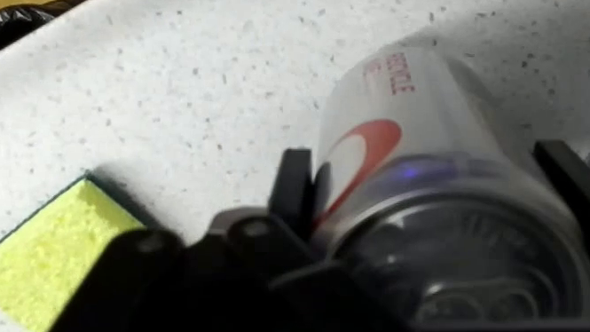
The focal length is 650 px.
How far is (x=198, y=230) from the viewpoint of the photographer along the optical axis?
0.886 feet

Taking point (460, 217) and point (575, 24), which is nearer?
point (460, 217)

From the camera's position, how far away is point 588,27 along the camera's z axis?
218mm

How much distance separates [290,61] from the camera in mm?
234

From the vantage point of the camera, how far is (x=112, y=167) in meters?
0.26

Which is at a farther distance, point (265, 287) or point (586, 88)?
point (586, 88)

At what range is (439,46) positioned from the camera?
22.6cm

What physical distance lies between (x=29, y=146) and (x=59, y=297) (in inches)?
2.49

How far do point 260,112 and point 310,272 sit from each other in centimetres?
14.6

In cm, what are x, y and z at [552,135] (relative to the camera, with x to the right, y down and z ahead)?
(9.4, -1.1, 23.7)

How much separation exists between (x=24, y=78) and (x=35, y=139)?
0.03 meters

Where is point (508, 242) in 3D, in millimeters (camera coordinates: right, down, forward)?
(40, 14, 124)

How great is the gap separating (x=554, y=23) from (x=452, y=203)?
0.12 meters

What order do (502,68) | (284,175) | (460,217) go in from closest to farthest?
(460,217) → (284,175) → (502,68)

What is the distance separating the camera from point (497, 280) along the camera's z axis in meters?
0.12

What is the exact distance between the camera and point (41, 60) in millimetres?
244

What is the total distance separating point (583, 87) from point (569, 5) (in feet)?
0.10

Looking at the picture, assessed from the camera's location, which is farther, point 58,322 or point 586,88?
point 586,88

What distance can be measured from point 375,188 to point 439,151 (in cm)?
1.6

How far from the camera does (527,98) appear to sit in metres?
0.23

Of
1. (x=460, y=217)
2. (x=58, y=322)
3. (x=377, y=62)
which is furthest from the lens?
(x=377, y=62)

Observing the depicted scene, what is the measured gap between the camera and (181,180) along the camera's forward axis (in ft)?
0.85

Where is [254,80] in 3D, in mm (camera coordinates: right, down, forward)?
(-15, -32, 238)
